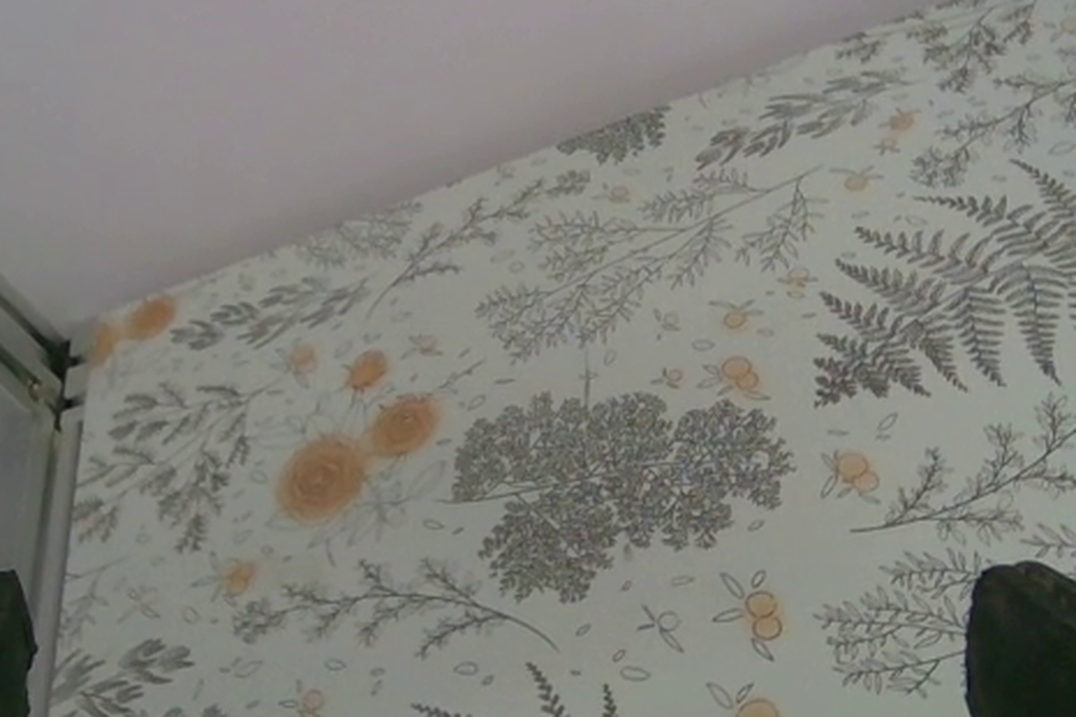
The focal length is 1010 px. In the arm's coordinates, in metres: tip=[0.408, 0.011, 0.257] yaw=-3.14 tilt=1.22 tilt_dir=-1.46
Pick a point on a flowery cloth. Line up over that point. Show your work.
Flowery cloth: pixel (568, 463)
Going straight down, the gripper lands: below the picture
Offset right in the picture ~ -0.043 m
Offset up in the picture ~ 0.176 m
Picture right, in the arm's axes = (cos(yaw), sin(yaw)) = (cos(-3.14), sin(-3.14)) = (-1.000, -0.002)
Picture up, in the arm's axes = (-sin(yaw), cos(yaw)) = (0.002, -1.000)
Move = offset right * picture right + offset up * picture up = -0.043 * (-1.000, -0.002) + 0.176 * (0.002, -1.000) = (0.043, -0.176) m
Target = tip + move = (0.408, 0.011) + (0.043, -0.176) = (0.451, -0.165) m
Length of the move = sqrt(0.043**2 + (-0.176)**2) = 0.181 m
Lined up already (within 0.02 m)? 0.181 >= 0.02, so no
